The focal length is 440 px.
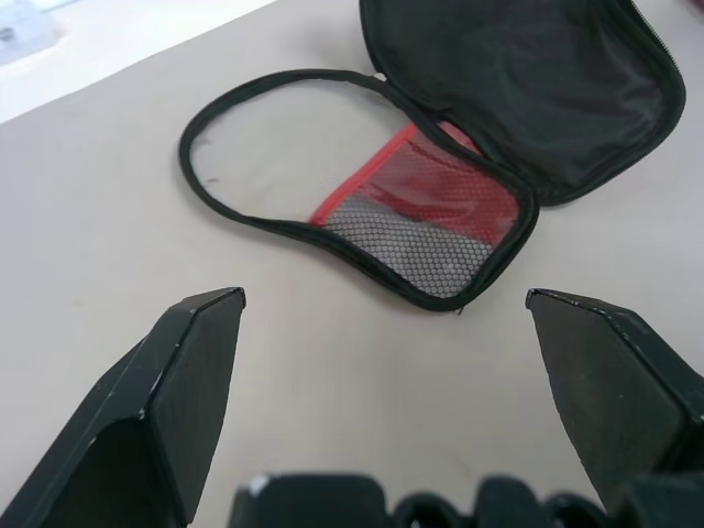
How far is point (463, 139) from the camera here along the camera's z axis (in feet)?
1.028

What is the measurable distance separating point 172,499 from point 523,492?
50 mm

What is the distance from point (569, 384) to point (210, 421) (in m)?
0.070

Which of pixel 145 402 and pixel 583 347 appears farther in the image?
pixel 583 347

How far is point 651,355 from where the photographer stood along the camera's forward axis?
0.067 meters

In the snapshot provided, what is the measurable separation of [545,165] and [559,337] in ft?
0.764

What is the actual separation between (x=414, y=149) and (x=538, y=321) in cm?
22.7

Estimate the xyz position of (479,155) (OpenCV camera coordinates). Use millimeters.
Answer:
(89, -77, 303)

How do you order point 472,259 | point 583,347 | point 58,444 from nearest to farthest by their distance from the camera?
1. point 58,444
2. point 583,347
3. point 472,259

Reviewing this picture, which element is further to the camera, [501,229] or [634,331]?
[501,229]

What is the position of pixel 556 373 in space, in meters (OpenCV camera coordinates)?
(0.044, 0.023, 0.093)

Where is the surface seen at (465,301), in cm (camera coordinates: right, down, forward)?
(6.2, 2.0, 23.7)

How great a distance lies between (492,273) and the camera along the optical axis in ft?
0.819

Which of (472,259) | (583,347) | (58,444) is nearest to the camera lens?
(58,444)

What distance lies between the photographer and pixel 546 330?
98 mm

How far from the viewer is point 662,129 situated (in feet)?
0.957

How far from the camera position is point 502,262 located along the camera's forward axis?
25.5 centimetres

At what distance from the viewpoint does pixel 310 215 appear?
0.279m

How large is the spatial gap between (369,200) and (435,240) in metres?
0.051

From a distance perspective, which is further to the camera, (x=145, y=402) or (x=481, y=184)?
(x=481, y=184)

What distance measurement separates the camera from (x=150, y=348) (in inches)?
2.65

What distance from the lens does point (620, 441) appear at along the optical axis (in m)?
0.071

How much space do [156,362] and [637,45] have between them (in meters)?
0.367
